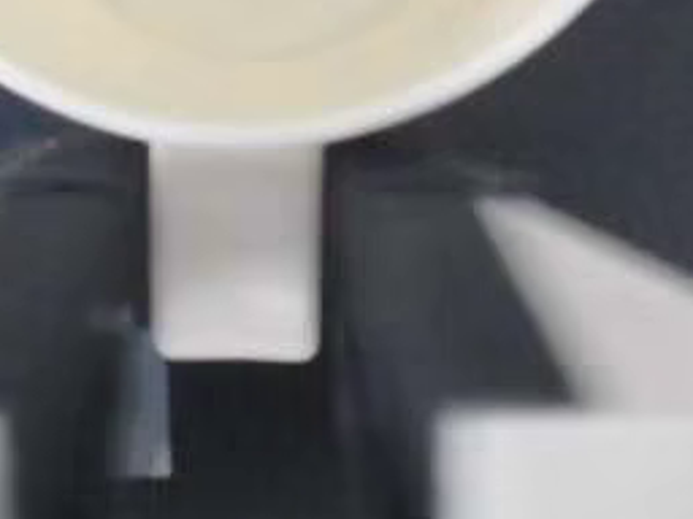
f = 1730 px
- From the camera, how far is the spot at pixel column 648, row 160?
- 226 millimeters or so.
- From the camera, how far is the spot at pixel column 163, row 379?
- 225 millimeters or so.
- From the camera, how far is the spot at pixel column 529, row 177?
- 226 millimeters or so.
